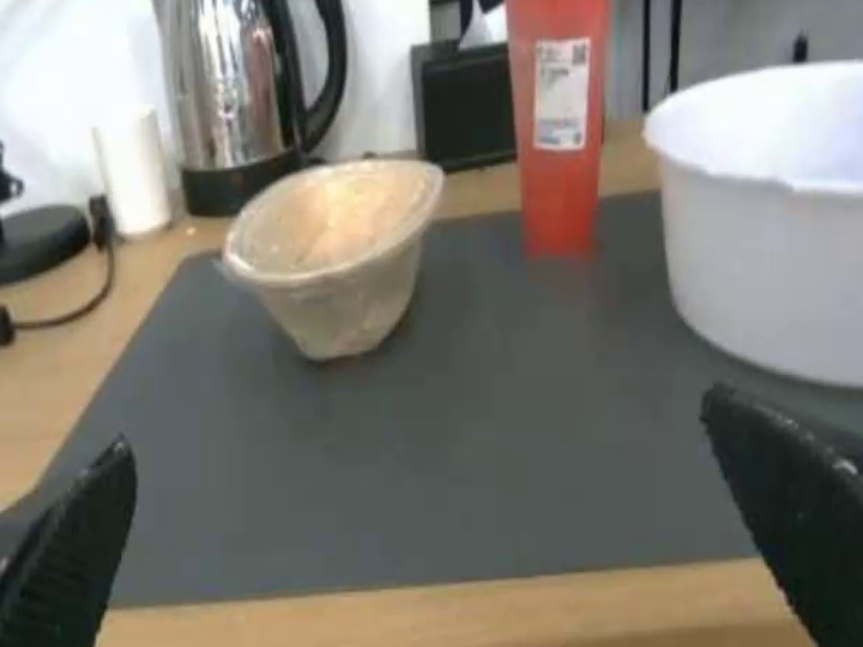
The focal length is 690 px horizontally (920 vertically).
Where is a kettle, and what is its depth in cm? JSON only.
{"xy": [247, 128], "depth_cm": 75.2}
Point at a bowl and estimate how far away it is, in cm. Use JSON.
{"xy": [327, 241], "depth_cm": 55.1}
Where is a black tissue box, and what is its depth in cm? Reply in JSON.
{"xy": [464, 93], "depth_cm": 74.6}
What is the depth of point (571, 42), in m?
0.479
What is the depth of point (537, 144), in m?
0.514
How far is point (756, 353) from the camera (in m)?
0.383
